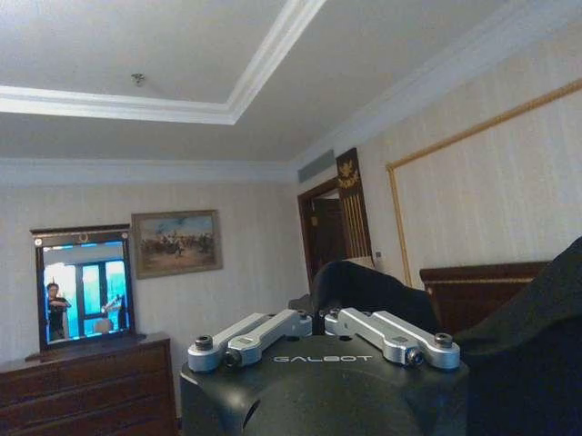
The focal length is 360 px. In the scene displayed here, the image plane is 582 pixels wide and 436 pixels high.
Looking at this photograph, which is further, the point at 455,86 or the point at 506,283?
the point at 455,86

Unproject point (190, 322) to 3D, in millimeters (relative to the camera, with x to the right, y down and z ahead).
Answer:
(-960, 941, 3366)

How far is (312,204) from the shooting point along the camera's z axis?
3.974 metres

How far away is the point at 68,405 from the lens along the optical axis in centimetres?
248.2

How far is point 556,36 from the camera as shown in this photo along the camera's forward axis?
167.9 cm

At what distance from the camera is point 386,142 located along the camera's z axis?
2.728 metres

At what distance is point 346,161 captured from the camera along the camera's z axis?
3.156m

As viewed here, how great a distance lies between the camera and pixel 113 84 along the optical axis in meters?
2.256

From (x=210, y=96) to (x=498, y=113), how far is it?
1.868m

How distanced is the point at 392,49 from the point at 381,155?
85.9 centimetres

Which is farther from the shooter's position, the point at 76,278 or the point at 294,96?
the point at 76,278

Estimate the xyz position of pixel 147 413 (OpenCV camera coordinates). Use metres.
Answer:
(-1.091, 1.438, 2.679)

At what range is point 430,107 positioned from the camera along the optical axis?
2346 mm

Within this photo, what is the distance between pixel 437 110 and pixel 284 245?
7.069ft

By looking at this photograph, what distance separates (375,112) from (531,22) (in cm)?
118.2

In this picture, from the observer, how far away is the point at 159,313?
3.263 m

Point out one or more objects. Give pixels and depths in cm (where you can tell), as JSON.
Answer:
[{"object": "dark headboard", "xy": [482, 291], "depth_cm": 203.9}, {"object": "black fabric", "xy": [364, 286]}]
